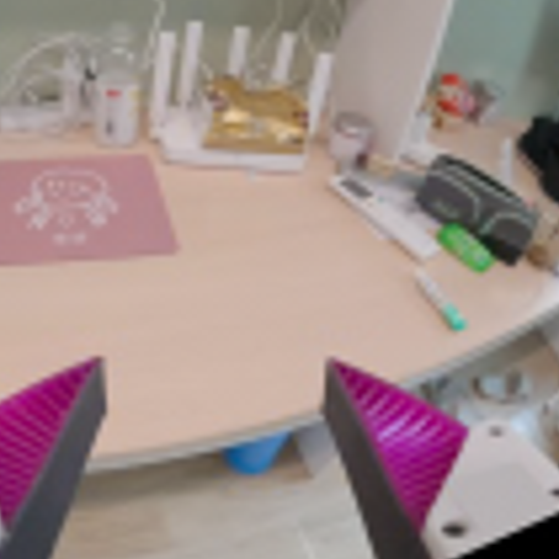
1. distance from camera to the pink mat @ 71,210?
The pink mat @ 71,210 sits about 535mm away.
2. What margin of depth does the spot at pixel 492,268 have over the spot at pixel 513,503?
588mm more distance.
3. how much further is the spot at pixel 327,141 than the spot at pixel 98,236 from the cam
It's 307mm farther away.
4. Range to the light wooden desk @ 231,306?
500mm.
5. Of the spot at pixel 226,66 and the spot at pixel 279,492, which lies nearer to the camera?
Pretty sure it's the spot at pixel 226,66.
6. Please report the distance between the lens and the spot at pixel 519,146.
1052mm from the camera.
